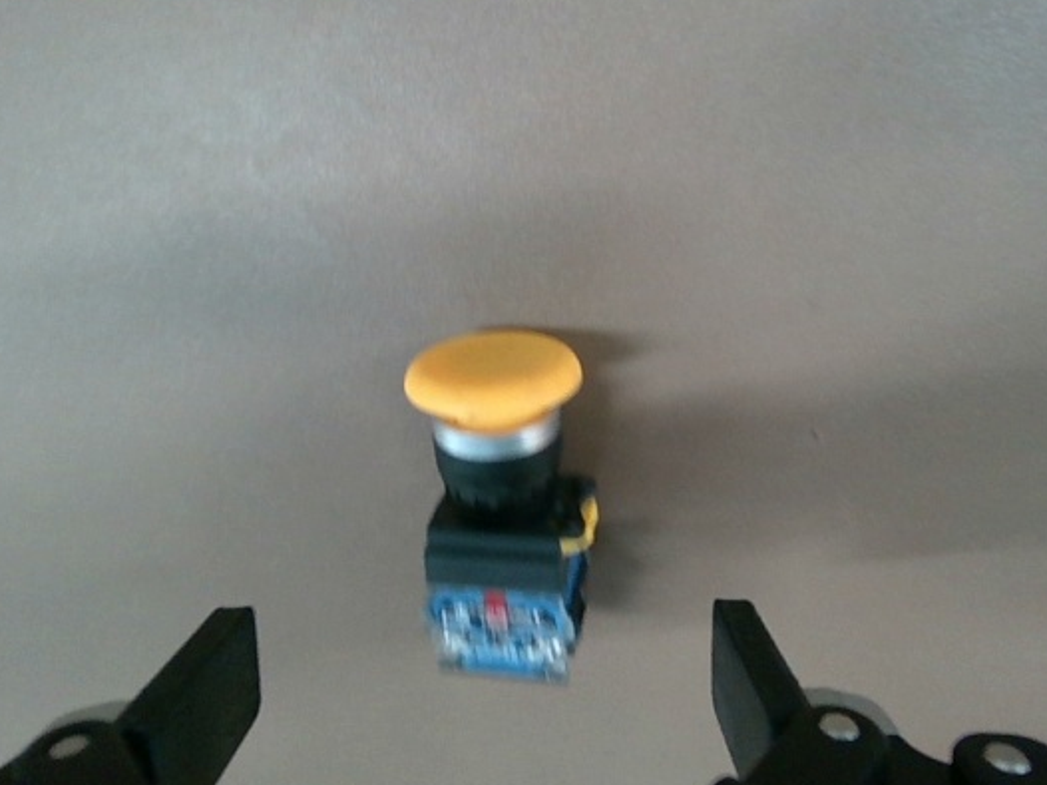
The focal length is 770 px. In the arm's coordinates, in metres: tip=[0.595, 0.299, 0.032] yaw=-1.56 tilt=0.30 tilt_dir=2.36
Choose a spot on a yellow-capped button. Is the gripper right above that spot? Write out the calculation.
Yellow-capped button: pixel (498, 501)
Spot straight below the gripper: (504, 586)
Offset right in the picture ≈ -0.001 m
Offset up in the picture ≈ 0.021 m
Picture right, in the arm's axes = (cos(yaw), sin(yaw)) = (cos(-1.56), sin(-1.56)) = (0.011, -1.000)
Picture up, in the arm's axes = (-sin(yaw), cos(yaw)) = (1.000, 0.011)
Move = offset right × picture right + offset up × picture up = -0.001 × (0.011, -1.000) + 0.021 × (1.000, 0.011) = (0.021, 0.001) m
Target = tip + move = (0.595, 0.299) + (0.021, 0.001) = (0.616, 0.300) m
Distance to move = √(0.021² + 0.001²) = 0.021 m
Lined up (within 0.02 m)? 0.021 ≥ 0.02, so no
